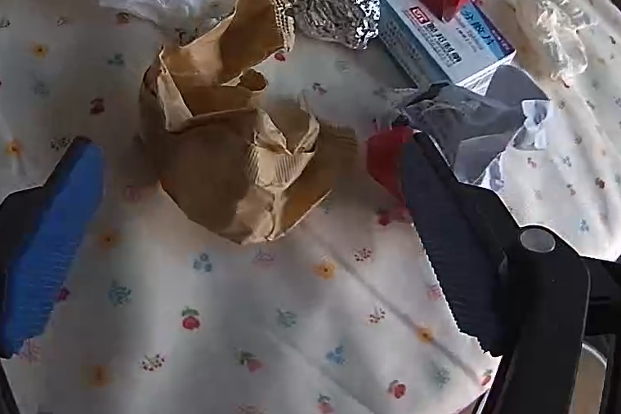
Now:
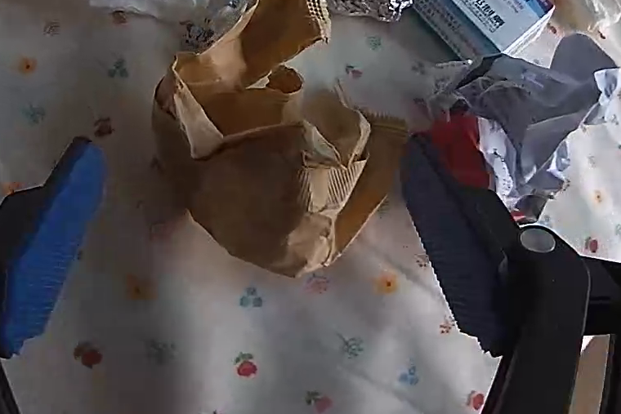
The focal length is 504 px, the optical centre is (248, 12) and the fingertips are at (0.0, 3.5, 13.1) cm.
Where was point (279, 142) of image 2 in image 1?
[237, 125]
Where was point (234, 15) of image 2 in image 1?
[215, 23]
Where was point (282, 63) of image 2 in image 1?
[252, 67]
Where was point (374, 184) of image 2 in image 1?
[323, 179]
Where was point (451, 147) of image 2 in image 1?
[391, 153]
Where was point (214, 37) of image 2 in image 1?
[196, 37]
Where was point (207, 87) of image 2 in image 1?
[187, 78]
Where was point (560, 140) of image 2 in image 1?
[491, 159]
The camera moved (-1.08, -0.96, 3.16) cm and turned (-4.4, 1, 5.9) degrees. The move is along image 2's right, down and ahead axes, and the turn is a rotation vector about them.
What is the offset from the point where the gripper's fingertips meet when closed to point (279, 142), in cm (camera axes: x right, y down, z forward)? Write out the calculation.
Same point in image 1: (237, 125)
Lens distortion: small
With the camera's turn undone = (237, 125) rotated by (4.4, -1, -5.9) degrees = (238, 86)
Shift in y = 86 − 142 = -56 px
Pixels from centre = 86 − 12 = 74 px
Depth = (focal length × move down − pixels from centre × move ahead) / shift = (504 × (-0.96) − 74 × 3.16) / (-56) = (-483.84 − 233.84) / (-56) = -717.68 / (-56) = 12.8 cm
Right of the camera = (x − centre x) × depth / focal length = (279 − 248) × 12.8 / 504 = 0.8 cm
Down from the camera = (y − centre y) × depth / focal length = (142 − 12) × 12.8 / 504 = 3.3 cm
From the fingertips = (right, down, depth) − fingertips = (0.8, 3.3, 12.8) − (0.0, 3.5, 13.1) = (0.8, -0.2, -0.3) cm
If I closed now, would that point be between the fingertips? yes
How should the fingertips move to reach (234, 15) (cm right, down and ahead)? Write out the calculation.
Same point in image 1: (215, 23)
Lens distortion: small
With the camera's turn undone = (215, 23) rotated by (4.4, -1, -5.9) degrees = (205, -12)
Shift in x = 205 − 234 = -29 px
Pixels from centre = 205 − 248 = -43 px
Depth = (focal length × move right − pixels from centre × move ahead) / shift = (504 × (-1.08) − (-43) × 3.16) / (-29) = (-544.32 − (-135.88)) / (-29) = -408.44 / (-29) = 14.1 cm
Right of the camera = (x − centre x) × depth / focal length = (234 − 248) × 14.1 / 504 = -0.4 cm
Down from the camera = (y − centre y) × depth / focal length = (15 − 12) × 14.1 / 504 = 0.1 cm
From the fingertips = (right, down, depth) − fingertips = (-0.4, 0.1, 14.1) − (0.0, 3.5, 13.1) = (-0.4, -3.4, 1.0) cm
If I closed now, would that point be between the fingertips? no
